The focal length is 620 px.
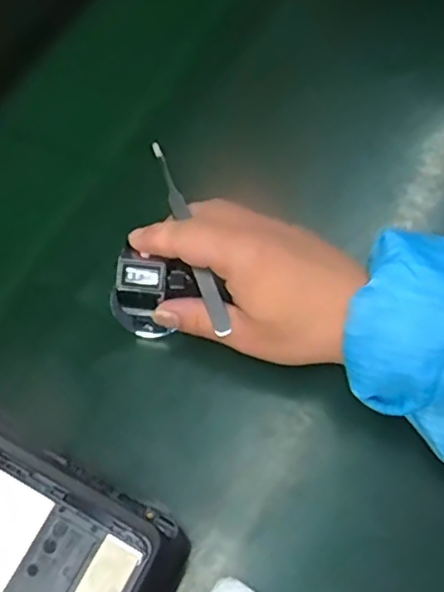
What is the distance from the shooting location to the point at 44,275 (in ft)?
1.373

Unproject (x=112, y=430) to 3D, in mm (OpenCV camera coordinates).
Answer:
(-65, 80, 363)

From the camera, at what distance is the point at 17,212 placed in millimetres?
450

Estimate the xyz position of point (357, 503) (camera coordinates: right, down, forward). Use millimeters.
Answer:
(76, 118, 349)

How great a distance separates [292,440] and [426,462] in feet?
0.249

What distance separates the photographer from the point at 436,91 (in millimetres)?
481

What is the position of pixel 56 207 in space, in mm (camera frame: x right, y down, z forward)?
(-119, -63, 442)

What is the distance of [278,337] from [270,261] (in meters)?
0.042

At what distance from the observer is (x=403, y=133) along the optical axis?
0.457 m

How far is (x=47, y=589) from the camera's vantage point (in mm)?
242

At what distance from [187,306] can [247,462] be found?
0.096m

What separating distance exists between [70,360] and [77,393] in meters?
0.024

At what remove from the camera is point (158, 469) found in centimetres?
35.1

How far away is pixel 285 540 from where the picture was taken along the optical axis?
1.107ft

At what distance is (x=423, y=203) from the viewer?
17.19 inches

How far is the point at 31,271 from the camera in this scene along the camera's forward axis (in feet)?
1.380

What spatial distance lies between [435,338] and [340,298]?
51 millimetres
